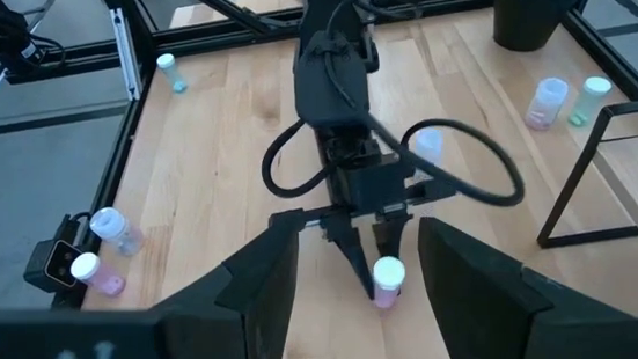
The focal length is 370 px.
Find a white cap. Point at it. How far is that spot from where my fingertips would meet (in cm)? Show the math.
Where the fingertips would meet: at (359, 231), depth ≈ 10.9 cm
White cap: at (388, 273), depth ≈ 31.6 cm
Ahead = object depth − fingertip depth = 31.6 − 10.9 = 20.7 cm
Right of the fingertips ≈ 4.5 cm
Down from the fingertips ≈ 7.1 cm
Straight-line distance = √(ahead² + right² + down²) = √(20.7² + 4.5² + 7.1²) = 22.3 cm
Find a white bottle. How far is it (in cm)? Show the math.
Location: (110, 225)
Edges: (95, 213), (139, 248)
Apparent size = √((139 − 95)² + (248 − 213)²) = 56 px
Physical size ≈ 6.7 cm
Depth = focal length × physical size ÷ apparent size = 370 × 6.7 ÷ 56 = 44.3 cm
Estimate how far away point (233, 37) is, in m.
0.695
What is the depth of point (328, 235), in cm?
34.3
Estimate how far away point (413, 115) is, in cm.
53.5
